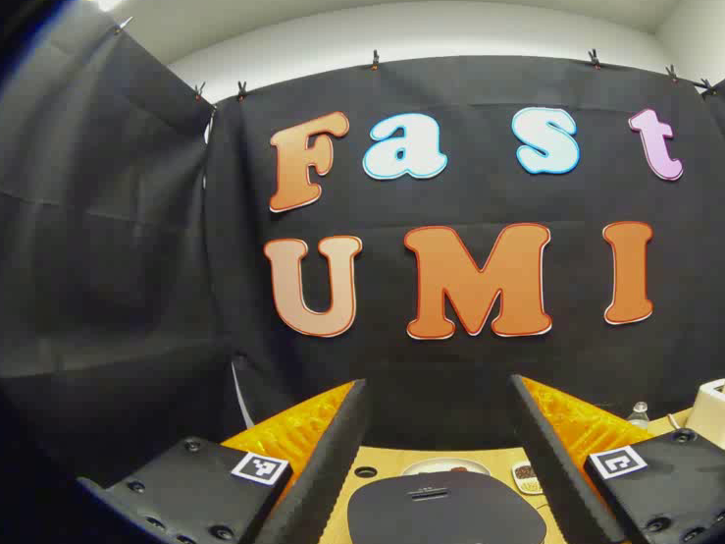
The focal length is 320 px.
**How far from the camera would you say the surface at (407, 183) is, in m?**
0.698m

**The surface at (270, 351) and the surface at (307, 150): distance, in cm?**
64.3cm

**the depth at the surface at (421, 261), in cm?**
65.5cm

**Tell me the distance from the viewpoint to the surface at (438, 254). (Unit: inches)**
25.5in

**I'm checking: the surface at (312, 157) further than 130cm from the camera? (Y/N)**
N

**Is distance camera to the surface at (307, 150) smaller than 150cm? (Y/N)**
Y

